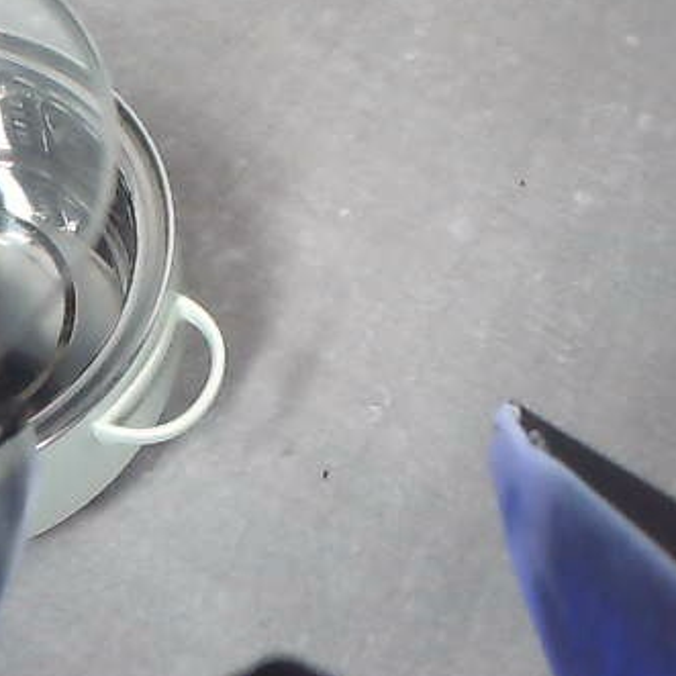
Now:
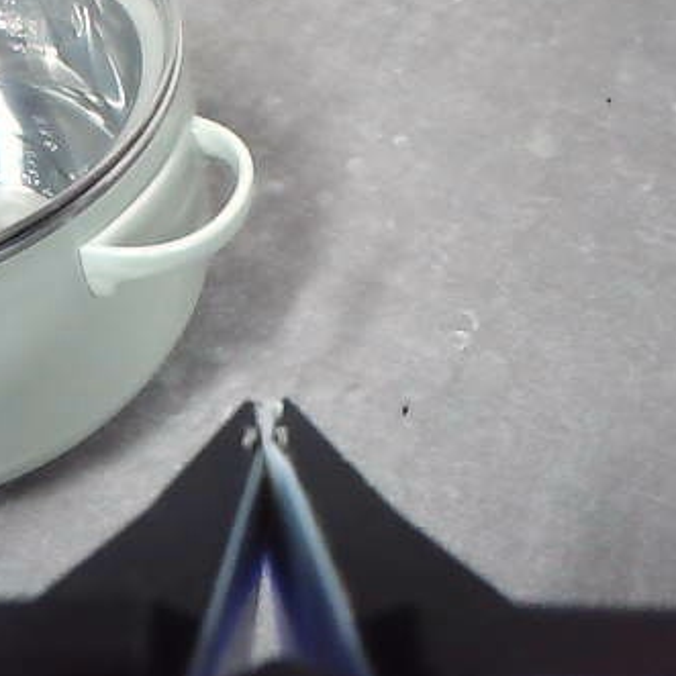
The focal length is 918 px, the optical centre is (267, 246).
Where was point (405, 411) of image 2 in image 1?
[325, 475]
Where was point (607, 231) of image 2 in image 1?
[501, 318]
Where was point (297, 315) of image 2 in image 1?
[247, 383]
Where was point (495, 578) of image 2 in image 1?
[377, 619]
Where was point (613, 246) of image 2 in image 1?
[503, 332]
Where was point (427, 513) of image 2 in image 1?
[334, 562]
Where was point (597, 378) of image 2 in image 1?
[472, 454]
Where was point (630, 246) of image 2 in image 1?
[516, 333]
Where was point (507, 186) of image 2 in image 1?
[427, 268]
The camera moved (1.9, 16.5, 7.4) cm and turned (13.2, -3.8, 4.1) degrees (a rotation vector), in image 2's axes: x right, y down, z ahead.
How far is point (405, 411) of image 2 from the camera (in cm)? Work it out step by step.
Same point in image 1: (325, 475)
Lens distortion: small
Corrected for the turn = (325, 475) rotated by (-13.2, 3.8, -4.1) degrees = (421, 713)
Parallax in y = 713 - 411 = 302 px
Pixels from centre = 713 - 246 = 467 px
Depth = (focal length × move down - pixels from centre × move ahead) / parallax = (918 × 16.5 - 467 × 7.4) / 302 = (15147 - 3455.8) / 302 = 11691.2 / 302 = 38.7 cm
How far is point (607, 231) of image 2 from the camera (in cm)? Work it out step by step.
Same point in image 1: (501, 318)
Lens distortion: small
Corrected for the turn = (501, 318) rotated by (-13.2, 3.8, -4.1) degrees = (592, 522)
Parallax in y = 522 - 231 = 291 px
Pixels from centre = 522 - 246 = 276 px
Depth = (focal length × move down - pixels from centre × move ahead) / parallax = (918 × 16.5 - 276 × 7.4) / 291 = (15147 - 2042.4) / 291 = 13104.6 / 291 = 45.0 cm
